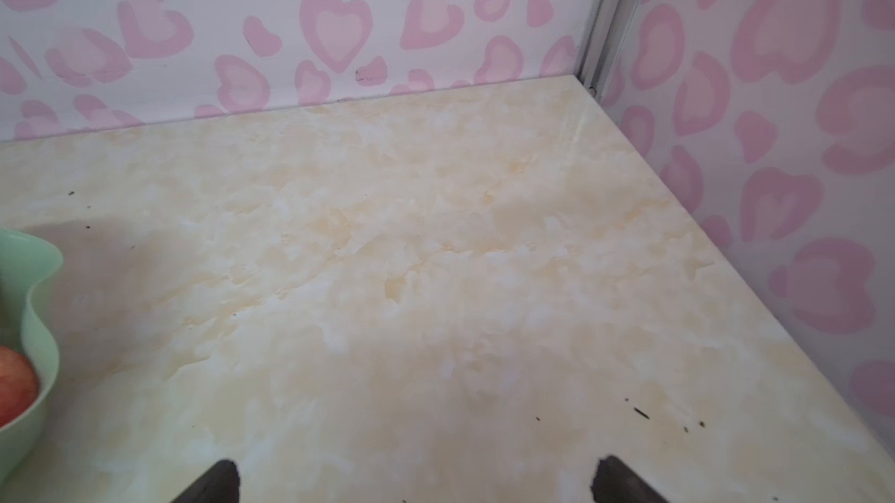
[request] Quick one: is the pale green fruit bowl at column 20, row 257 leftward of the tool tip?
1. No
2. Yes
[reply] 2
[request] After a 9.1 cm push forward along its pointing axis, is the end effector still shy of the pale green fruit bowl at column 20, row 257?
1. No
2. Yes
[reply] 2
